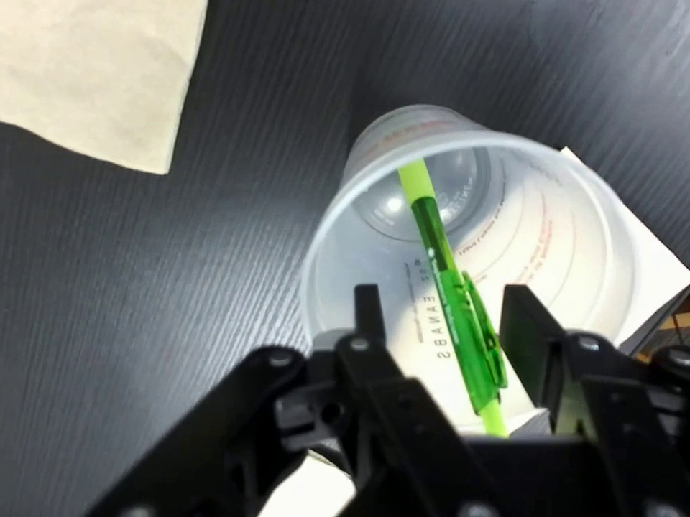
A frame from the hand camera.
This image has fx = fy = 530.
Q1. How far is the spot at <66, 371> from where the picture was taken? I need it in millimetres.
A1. ~293 millimetres

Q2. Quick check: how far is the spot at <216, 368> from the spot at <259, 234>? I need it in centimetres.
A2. ~9 centimetres

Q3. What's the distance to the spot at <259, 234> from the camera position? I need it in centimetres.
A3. ~26 centimetres

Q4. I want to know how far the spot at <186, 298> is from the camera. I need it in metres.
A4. ~0.27 metres

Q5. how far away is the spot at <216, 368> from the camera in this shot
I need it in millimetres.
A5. ~292 millimetres

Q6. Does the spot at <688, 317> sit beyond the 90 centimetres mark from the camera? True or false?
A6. true

